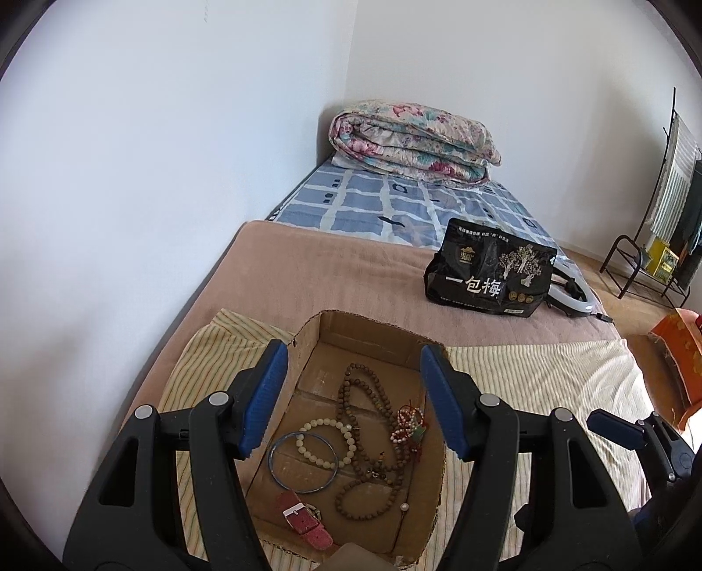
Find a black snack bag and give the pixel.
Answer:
[489,274]

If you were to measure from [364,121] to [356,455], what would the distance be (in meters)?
1.070

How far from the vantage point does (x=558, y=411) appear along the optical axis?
60 millimetres

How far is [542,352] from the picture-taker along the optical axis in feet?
1.260

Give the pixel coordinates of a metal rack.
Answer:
(633, 276)

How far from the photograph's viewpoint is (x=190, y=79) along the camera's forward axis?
0.807 feet

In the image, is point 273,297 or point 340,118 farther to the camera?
point 340,118

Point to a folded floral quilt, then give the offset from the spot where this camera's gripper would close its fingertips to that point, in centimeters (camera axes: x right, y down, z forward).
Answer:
(412, 145), offset (25.0, -57.8, 87.7)

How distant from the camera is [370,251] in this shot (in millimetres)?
555

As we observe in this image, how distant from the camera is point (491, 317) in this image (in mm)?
449

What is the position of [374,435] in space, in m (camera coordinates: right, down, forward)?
(0.024, 0.174, 0.261)

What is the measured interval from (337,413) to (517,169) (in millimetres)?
1752

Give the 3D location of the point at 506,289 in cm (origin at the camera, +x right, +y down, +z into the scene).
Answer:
(27.6, 2.2, 43.0)

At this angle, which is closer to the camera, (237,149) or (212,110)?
(212,110)

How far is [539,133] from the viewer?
120.8 centimetres

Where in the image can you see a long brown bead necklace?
(377, 400)

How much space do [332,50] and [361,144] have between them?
45.8 centimetres

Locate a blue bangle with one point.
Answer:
[303, 460]

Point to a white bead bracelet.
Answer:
(327, 442)

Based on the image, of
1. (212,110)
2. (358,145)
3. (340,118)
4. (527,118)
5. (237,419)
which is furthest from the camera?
(527,118)

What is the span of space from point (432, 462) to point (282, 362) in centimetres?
20.5

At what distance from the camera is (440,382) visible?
8.9 cm

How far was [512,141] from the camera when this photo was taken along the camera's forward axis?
50.65 inches
